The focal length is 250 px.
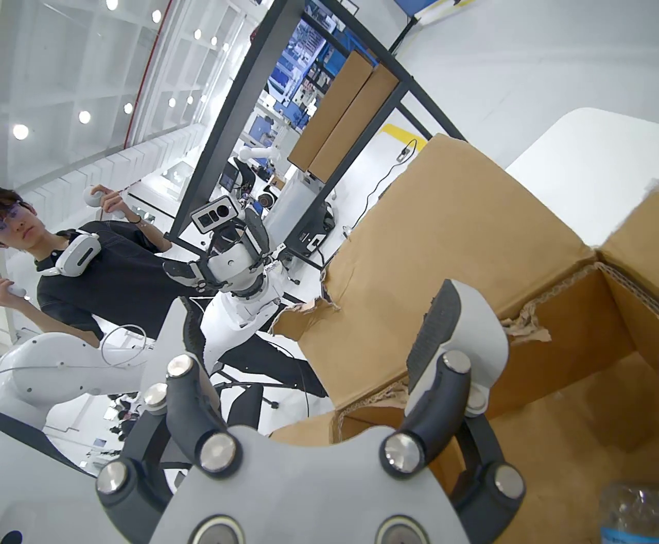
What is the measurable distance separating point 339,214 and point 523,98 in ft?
5.010

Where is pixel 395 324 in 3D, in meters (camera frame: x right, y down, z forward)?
(0.058, 0.042, 0.204)

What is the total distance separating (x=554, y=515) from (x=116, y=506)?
318mm

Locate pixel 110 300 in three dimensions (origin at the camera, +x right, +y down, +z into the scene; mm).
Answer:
(-695, 86, 804)

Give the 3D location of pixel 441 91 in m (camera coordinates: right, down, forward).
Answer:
(0.952, -1.460, 1.899)

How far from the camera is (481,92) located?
148.4 centimetres

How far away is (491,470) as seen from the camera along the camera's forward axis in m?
0.065

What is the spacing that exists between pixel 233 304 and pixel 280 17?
63.4 centimetres

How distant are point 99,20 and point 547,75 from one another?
15.500 feet

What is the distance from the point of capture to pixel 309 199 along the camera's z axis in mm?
765

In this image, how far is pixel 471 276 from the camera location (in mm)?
169

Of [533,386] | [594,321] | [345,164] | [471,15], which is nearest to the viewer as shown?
[594,321]

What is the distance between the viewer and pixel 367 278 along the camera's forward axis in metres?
0.218

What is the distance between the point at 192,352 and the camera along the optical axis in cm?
8.8

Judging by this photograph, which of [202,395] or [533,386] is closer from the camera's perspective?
[202,395]

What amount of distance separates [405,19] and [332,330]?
14.341 ft

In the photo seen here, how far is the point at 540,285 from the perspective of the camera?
0.146 m

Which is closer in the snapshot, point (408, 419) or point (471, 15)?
point (408, 419)

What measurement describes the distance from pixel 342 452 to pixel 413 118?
3.840 feet

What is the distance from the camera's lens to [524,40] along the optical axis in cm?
135.0

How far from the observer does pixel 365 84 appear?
0.594 m

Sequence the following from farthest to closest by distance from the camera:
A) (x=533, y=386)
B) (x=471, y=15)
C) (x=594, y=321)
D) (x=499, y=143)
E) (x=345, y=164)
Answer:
(x=471, y=15) > (x=499, y=143) > (x=345, y=164) > (x=533, y=386) > (x=594, y=321)
